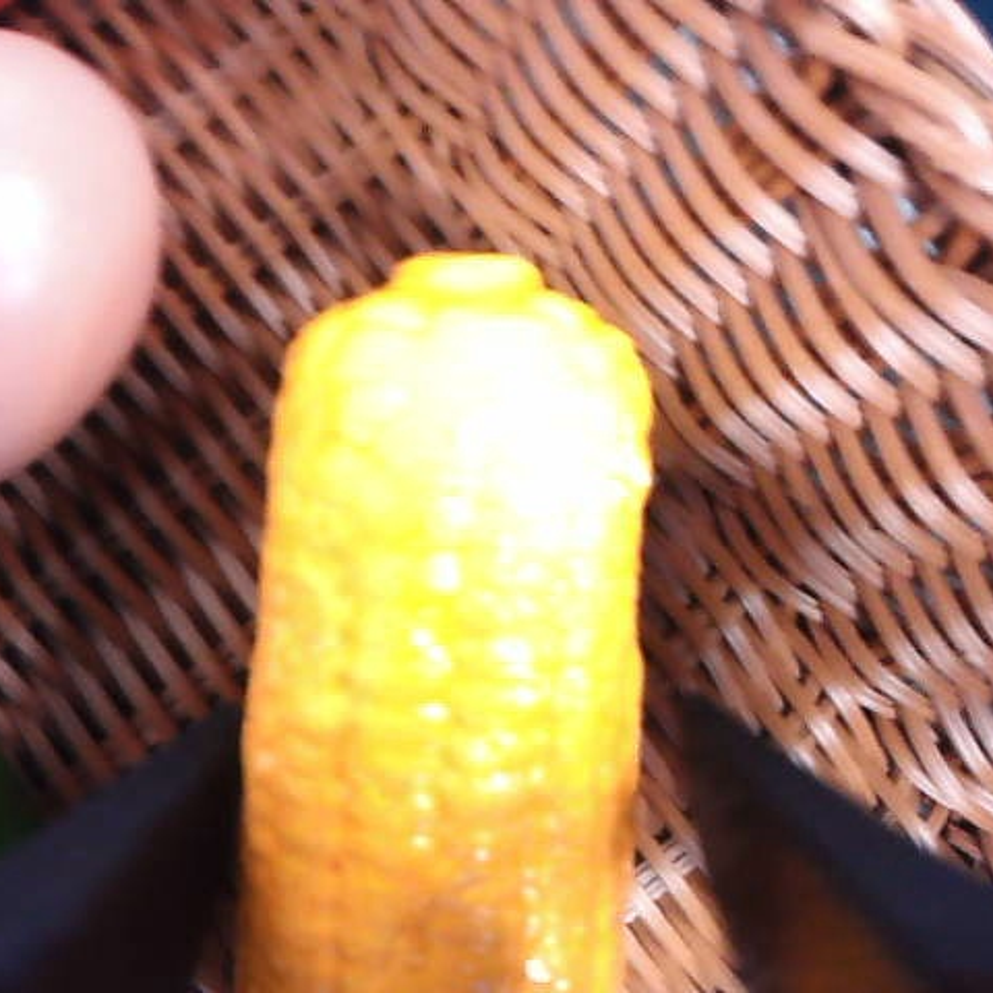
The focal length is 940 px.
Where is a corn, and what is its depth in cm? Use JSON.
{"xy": [443, 708], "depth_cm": 8.8}
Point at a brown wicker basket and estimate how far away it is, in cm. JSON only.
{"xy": [845, 232], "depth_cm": 10.6}
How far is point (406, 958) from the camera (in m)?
0.090
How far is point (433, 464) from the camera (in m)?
0.087
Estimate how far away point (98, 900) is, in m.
0.082
